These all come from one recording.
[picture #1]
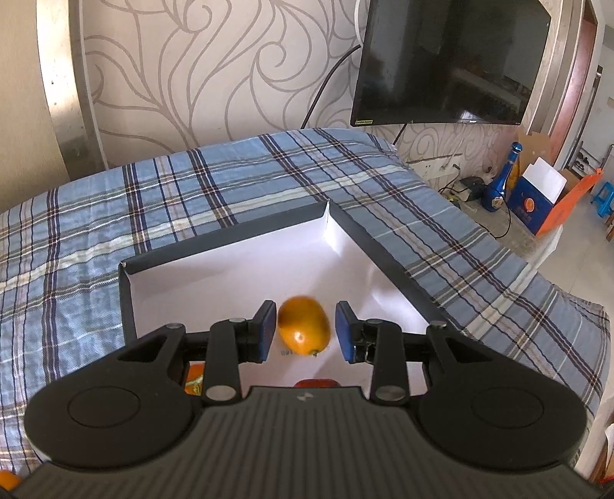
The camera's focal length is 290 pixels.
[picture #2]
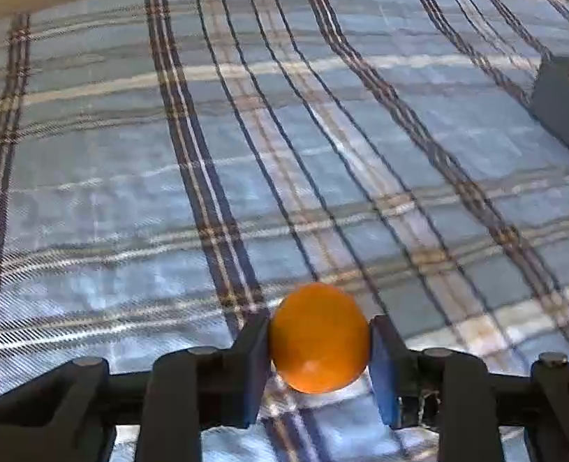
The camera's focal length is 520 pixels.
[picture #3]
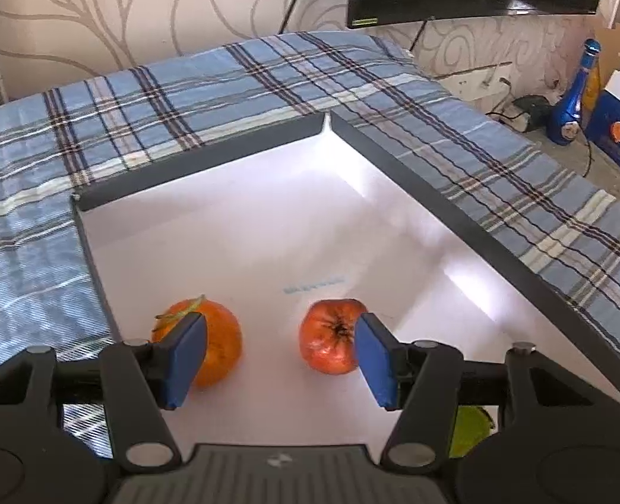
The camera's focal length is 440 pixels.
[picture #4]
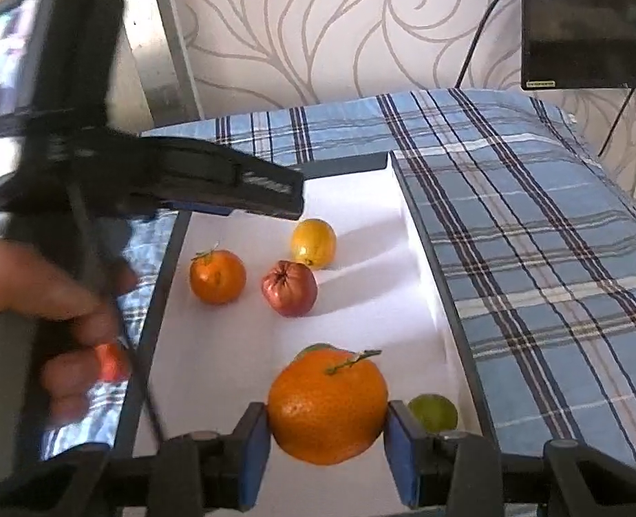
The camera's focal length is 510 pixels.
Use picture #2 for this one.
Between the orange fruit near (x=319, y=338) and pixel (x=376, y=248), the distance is 4 inches.
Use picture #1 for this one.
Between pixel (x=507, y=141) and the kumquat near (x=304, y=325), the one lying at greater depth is pixel (x=507, y=141).
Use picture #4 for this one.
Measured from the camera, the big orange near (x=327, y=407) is 5 inches away.
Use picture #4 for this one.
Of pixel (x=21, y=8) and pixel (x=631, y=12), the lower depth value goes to pixel (x=21, y=8).
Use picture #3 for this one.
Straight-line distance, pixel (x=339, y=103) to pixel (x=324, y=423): 11 inches.
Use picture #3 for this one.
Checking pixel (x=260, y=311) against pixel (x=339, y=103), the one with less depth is pixel (x=260, y=311).
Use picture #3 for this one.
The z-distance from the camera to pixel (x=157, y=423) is 3 inches.
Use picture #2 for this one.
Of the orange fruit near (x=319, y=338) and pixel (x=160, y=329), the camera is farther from pixel (x=160, y=329).
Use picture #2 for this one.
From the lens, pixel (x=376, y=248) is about 9 inches away.
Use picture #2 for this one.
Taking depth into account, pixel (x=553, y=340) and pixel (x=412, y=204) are 4 inches apart.
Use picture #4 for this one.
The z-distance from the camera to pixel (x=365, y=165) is 16 inches.
